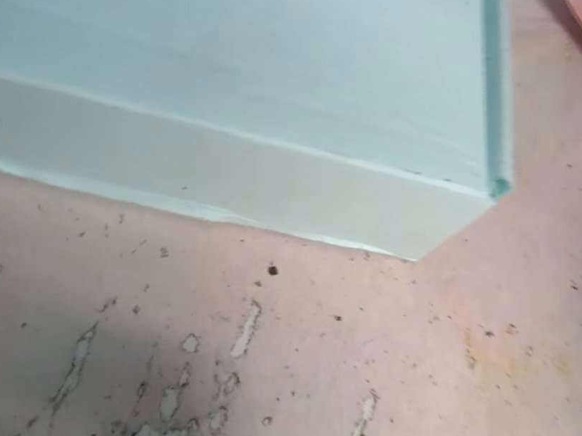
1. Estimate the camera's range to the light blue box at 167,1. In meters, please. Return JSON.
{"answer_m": 0.113}
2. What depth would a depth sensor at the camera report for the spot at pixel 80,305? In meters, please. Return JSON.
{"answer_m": 0.125}
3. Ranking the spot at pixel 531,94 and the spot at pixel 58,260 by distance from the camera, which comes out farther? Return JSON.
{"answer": "spot at pixel 531,94"}
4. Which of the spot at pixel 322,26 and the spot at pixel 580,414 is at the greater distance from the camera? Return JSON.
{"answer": "spot at pixel 580,414"}
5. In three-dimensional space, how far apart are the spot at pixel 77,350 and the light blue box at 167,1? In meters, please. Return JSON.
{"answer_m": 0.081}
